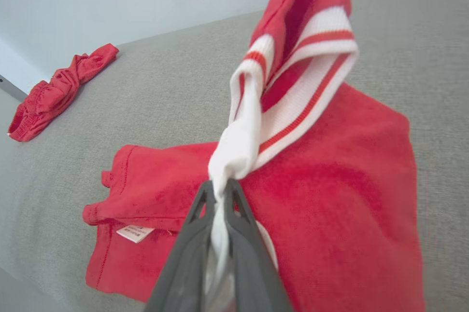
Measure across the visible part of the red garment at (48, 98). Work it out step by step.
True size ≈ 25.5 cm
Edges: (10, 137), (100, 47)
Size in pixels = √((100 − 10)² + (137 − 47)²) = 127 px
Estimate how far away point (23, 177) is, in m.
0.395
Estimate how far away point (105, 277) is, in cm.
22.7
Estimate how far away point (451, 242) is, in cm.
14.2
